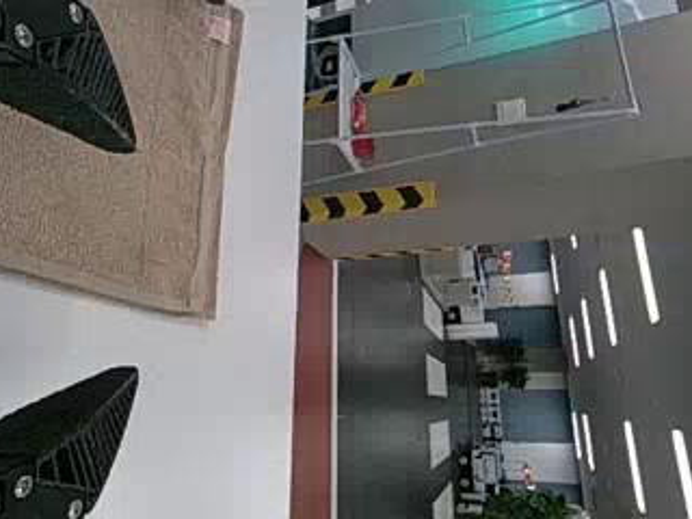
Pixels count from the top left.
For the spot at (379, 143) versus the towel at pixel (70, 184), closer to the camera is the towel at pixel (70, 184).
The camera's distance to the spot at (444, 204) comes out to 2.2 metres.
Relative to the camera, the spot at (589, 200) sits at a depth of 2.2 metres.
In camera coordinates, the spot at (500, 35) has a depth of 2.2 metres.
